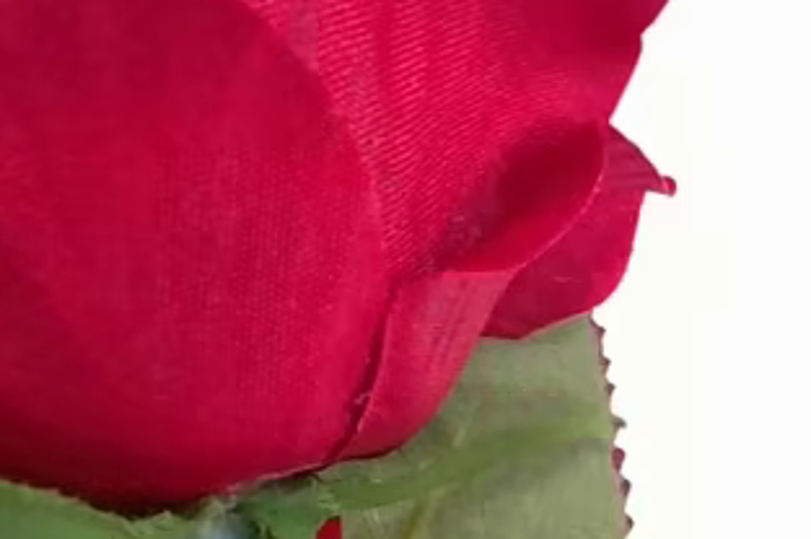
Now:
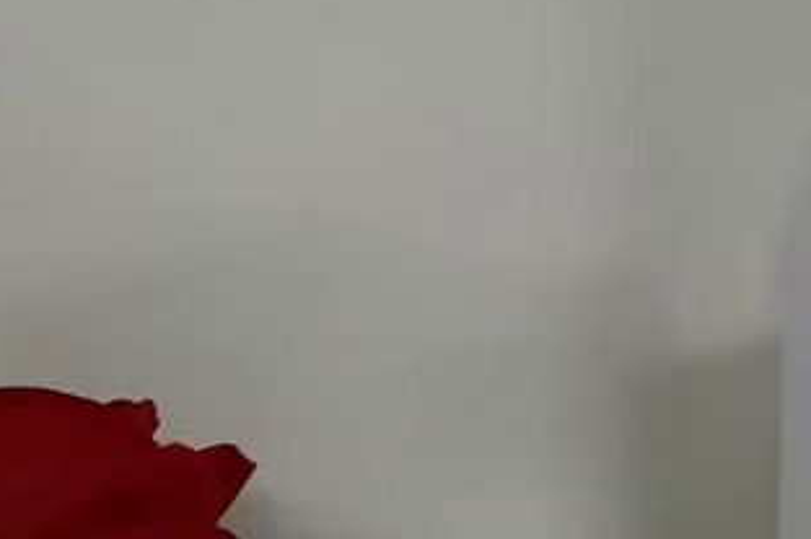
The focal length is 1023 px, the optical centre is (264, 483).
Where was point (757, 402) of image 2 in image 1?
out of view
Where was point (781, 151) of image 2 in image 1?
out of view
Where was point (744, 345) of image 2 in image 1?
out of view
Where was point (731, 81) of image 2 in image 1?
out of view
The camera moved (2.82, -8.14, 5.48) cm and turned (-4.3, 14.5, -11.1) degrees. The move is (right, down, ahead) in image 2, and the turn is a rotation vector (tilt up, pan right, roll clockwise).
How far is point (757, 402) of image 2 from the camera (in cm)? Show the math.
In image 1: out of view, so can't triangulate
Depth by eye ~ 18.8 cm
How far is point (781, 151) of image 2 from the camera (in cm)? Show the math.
In image 1: out of view, so can't triangulate
Depth by eye ~ 18.8 cm
